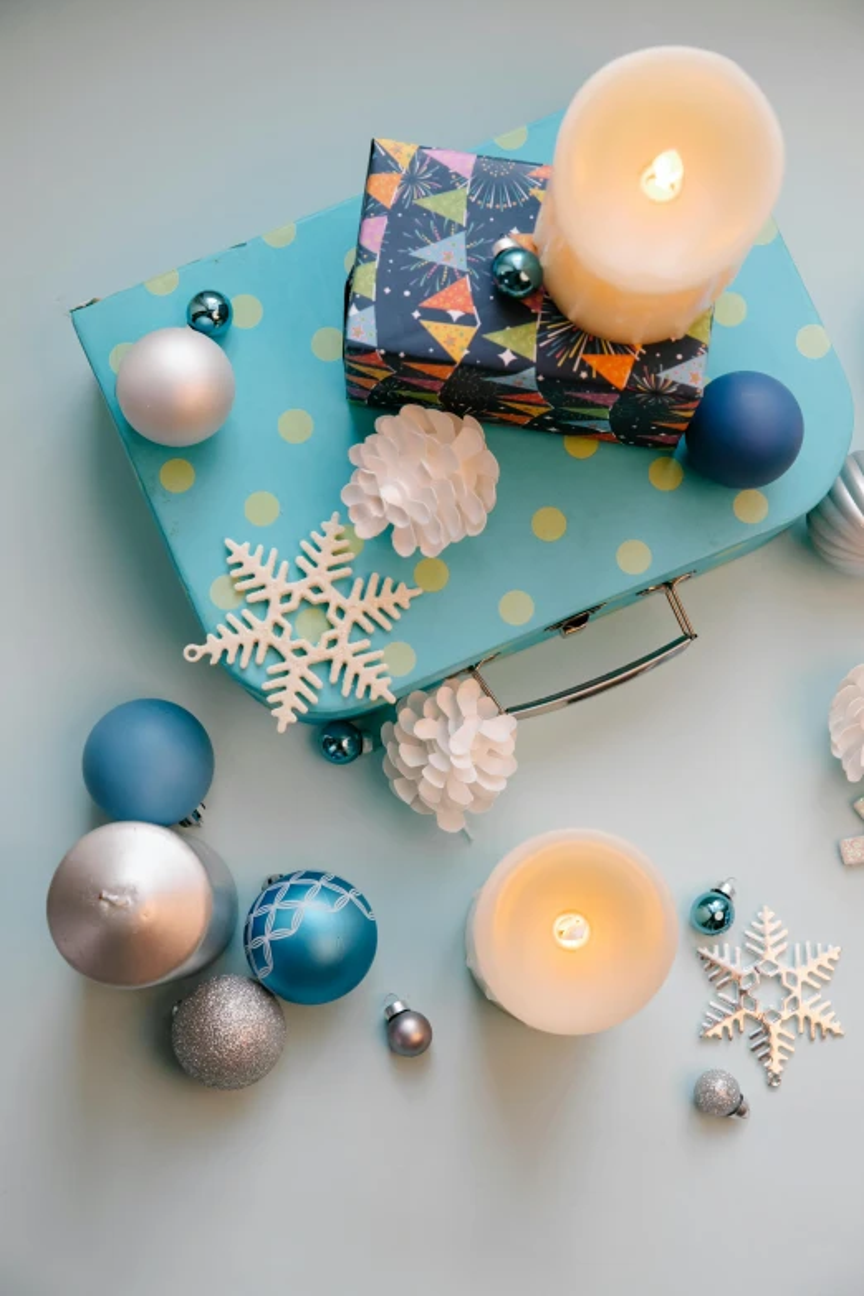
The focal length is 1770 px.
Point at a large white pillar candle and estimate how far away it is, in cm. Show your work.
Position in the image: (657, 192)
Edges: (598, 335), (714, 53)
Apparent size = sqrt((714 - 598)^2 + (335 - 53)^2) = 305 px
Actual size: about 10.5 cm
Depth = focal length * actual size / apparent size = 1770 * 10.5 / 305 = 60.9 cm
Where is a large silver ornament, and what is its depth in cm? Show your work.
Position in the image: (748, 985)
Edges: (760, 909), (778, 1083)
Apparent size = sqrt((778 - 760)^2 + (1083 - 909)^2) = 175 px
Actual size: about 7.4 cm
Depth = focal length * actual size / apparent size = 1770 * 7.4 / 175 = 74.8 cm
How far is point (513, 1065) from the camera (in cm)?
74.0
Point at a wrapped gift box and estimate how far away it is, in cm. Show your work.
Position in the image: (484, 328)
Edges: (361, 216), (672, 444)
Apparent size = sqrt((672 - 361)^2 + (444 - 216)^2) = 386 px
Actual size: about 14.5 cm
Depth = focal length * actual size / apparent size = 1770 * 14.5 / 386 = 66.5 cm
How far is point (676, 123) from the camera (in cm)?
61.2
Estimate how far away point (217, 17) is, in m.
0.778
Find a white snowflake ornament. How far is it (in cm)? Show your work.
Position in the image: (280, 629)
Edges: (184, 649), (401, 614)
Apparent size = sqrt((401 - 184)^2 + (649 - 614)^2) = 220 px
Actual size: about 8.7 cm
Depth = focal length * actual size / apparent size = 1770 * 8.7 / 220 = 70.0 cm
